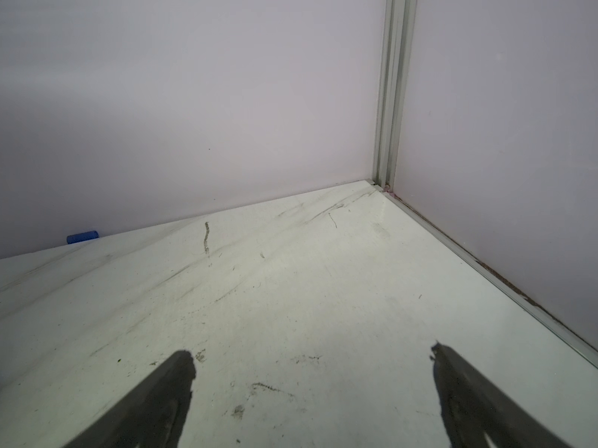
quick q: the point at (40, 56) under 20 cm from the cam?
No
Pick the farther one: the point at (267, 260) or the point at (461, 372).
The point at (267, 260)
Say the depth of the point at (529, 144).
About 25 cm
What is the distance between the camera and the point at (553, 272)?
About 26 cm
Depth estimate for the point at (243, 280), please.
About 28 cm
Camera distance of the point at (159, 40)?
About 31 cm
